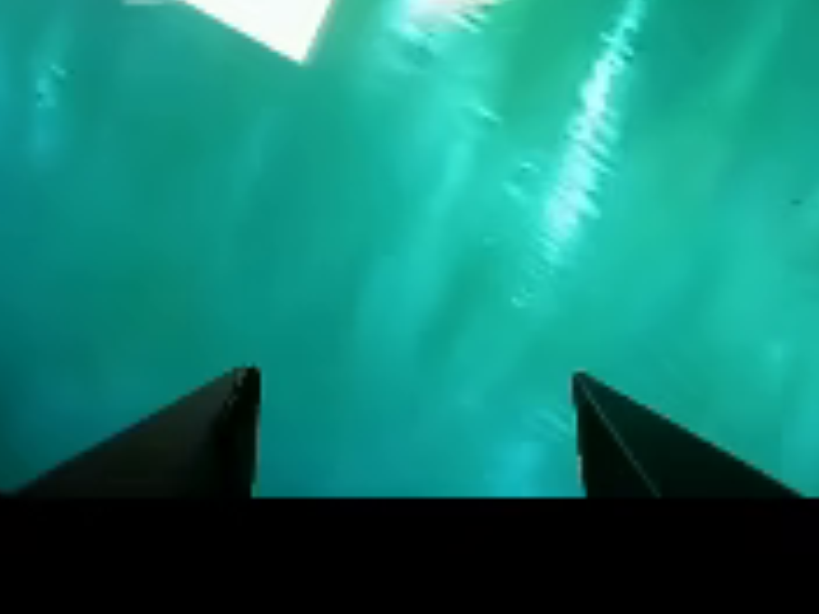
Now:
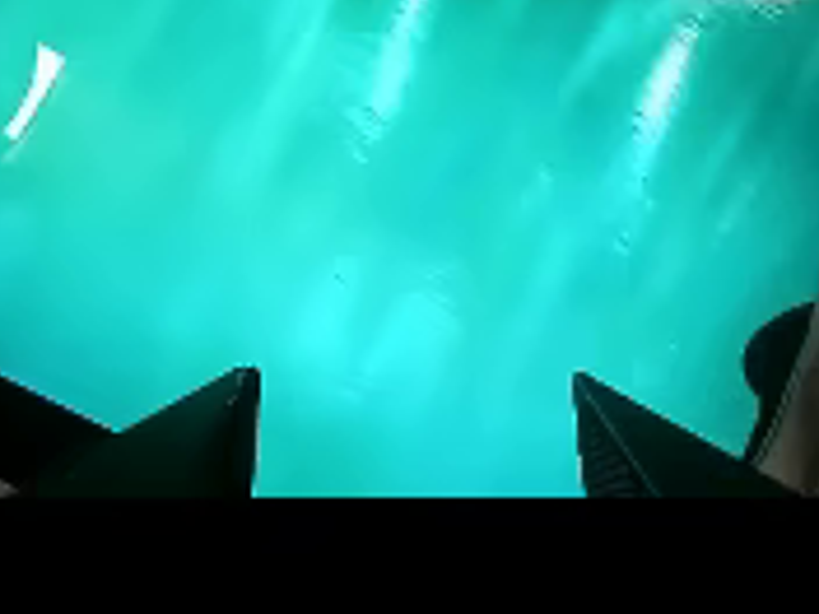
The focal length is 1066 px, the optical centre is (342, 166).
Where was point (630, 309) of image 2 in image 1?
out of view
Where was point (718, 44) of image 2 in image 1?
out of view
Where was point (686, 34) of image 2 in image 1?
out of view
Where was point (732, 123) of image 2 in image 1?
out of view
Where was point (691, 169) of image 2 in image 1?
out of view
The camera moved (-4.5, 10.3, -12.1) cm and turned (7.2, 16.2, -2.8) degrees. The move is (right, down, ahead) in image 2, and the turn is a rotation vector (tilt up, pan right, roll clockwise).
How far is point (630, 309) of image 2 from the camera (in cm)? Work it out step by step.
Same point in image 1: out of view, so can't triangulate
Depth ≈ 47.5 cm
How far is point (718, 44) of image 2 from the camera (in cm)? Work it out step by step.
Same point in image 1: out of view, so can't triangulate
Depth ≈ 46.2 cm
